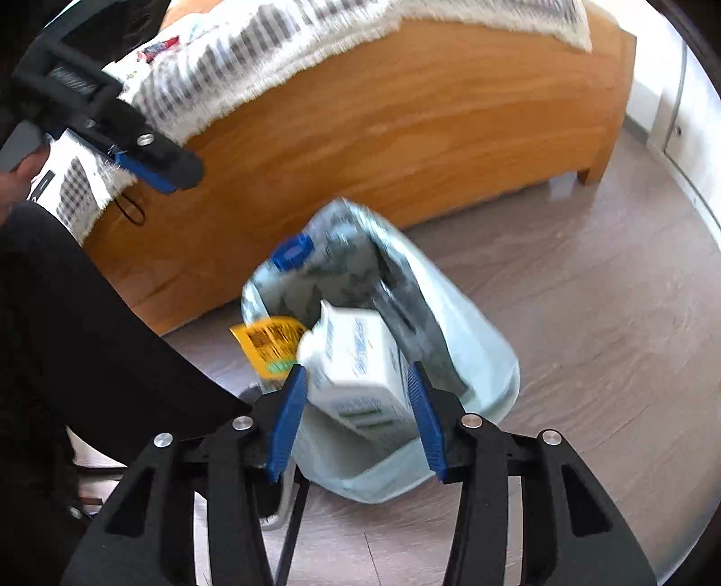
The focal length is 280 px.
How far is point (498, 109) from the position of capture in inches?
10.75

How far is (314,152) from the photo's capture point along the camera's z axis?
28.8 centimetres

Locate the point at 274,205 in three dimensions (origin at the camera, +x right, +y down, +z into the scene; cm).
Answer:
(-11.1, -12.3, 34.1)

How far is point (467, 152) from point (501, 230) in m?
0.186

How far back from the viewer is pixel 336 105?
241mm

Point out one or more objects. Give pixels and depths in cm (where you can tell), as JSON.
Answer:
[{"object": "blue ring", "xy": [293, 253]}, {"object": "pale green patterned plastic bag", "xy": [473, 352], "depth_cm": 20.9}, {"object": "yellow snack packet", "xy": [271, 343], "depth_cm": 24.0}, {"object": "white milk carton", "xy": [356, 365], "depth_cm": 20.2}]

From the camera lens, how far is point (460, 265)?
1.501ft

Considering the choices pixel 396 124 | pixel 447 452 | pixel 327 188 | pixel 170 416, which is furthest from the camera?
pixel 327 188

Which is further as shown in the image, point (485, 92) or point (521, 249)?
point (521, 249)

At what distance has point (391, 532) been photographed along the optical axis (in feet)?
0.997

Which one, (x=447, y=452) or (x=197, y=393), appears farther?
(x=197, y=393)

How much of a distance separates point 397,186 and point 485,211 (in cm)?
22.6

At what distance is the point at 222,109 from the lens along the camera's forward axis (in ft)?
0.649

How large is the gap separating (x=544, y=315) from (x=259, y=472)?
458 millimetres

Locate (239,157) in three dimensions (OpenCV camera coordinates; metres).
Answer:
(-0.134, -0.158, 0.263)

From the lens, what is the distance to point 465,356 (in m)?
0.211

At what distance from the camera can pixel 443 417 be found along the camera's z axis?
0.081 metres

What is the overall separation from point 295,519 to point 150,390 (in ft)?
0.951
